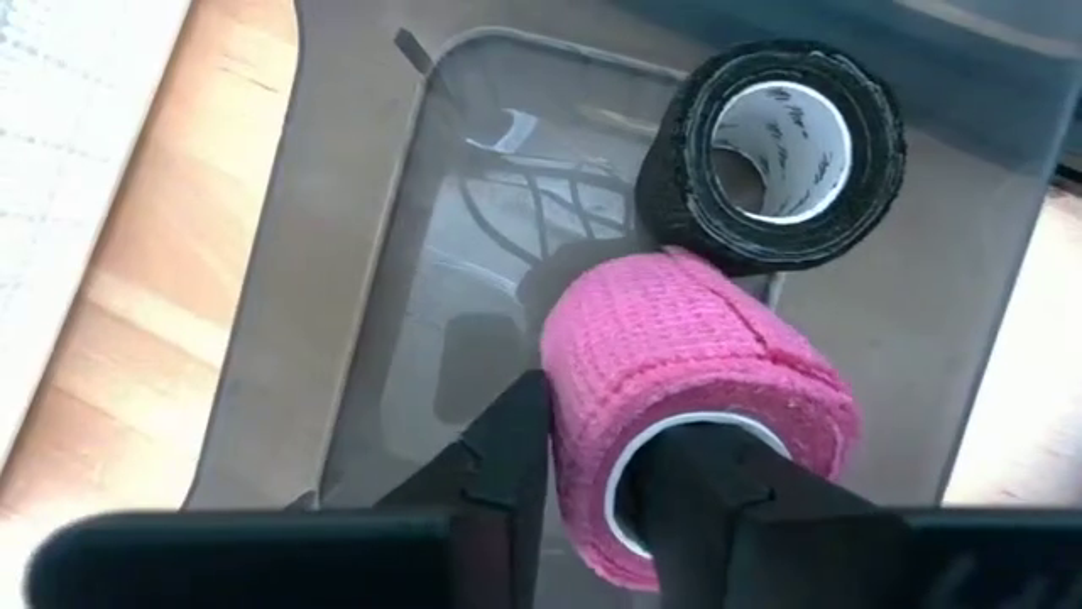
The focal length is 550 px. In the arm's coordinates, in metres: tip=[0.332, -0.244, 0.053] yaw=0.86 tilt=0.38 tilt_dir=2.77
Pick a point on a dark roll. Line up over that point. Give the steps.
Dark roll: at (780, 153)
Spot straight below the gripper: (591, 395)
Error right in the picture ≈ 0.045 m
Error up in the picture ≈ 0.056 m
Picture right, in the arm's axes = (cos(yaw), sin(yaw)) = (cos(0.86), sin(0.86)) = (0.652, 0.758)
Picture up, in the arm's axes = (-sin(yaw), cos(yaw)) = (-0.758, 0.652)
Move = error right × picture right + error up × picture up = 0.045 × (0.652, 0.758) + 0.056 × (-0.758, 0.652) = (-0.013, 0.071) m
Goal = tip + move = (0.332, -0.244) + (-0.013, 0.071) = (0.319, -0.173) m
Length of the move = √((-0.013)² + 0.071²) = 0.072 m
Lined up before moving (within 0.02 m)? 0.072 ≥ 0.02, so no
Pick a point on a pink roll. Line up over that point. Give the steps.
Pink roll: at (692, 398)
Spot straight below the gripper: (591, 395)
Error right in the picture ≈ 0.015 m
Error up in the picture ≈ 0.005 m
Picture right, in the arm's axes = (cos(yaw), sin(yaw)) = (cos(0.86), sin(0.86)) = (0.652, 0.758)
Picture up, in the arm's axes = (-sin(yaw), cos(yaw)) = (-0.758, 0.652)
Move = error right × picture right + error up × picture up = 0.015 × (0.652, 0.758) + 0.005 × (-0.758, 0.652) = (0.006, 0.015) m
Goal = tip + move = (0.332, -0.244) + (0.006, 0.015) = (0.338, -0.229) m
Length of the move = √(0.006² + 0.015²) = 0.016 m
Lined up before moving (within 0.02 m)? 0.016 < 0.02, so yes
